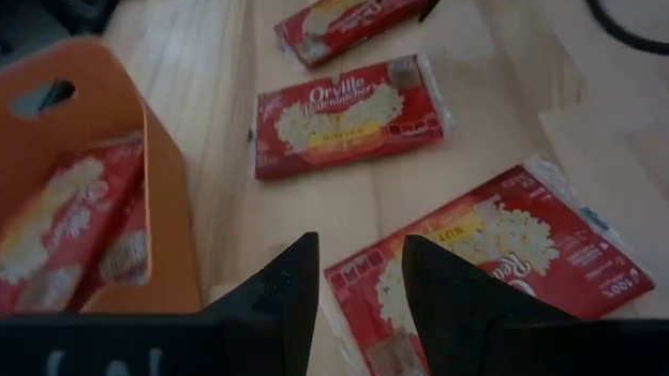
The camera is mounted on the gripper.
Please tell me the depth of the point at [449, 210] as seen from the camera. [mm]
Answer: Approximately 232 mm.
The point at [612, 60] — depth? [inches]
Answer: Approximately 11.1 in.
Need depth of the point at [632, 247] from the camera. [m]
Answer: Approximately 0.203 m.
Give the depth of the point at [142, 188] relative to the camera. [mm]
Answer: Approximately 274 mm.
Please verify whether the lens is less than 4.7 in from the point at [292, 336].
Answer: Yes.
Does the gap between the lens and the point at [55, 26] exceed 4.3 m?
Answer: No.
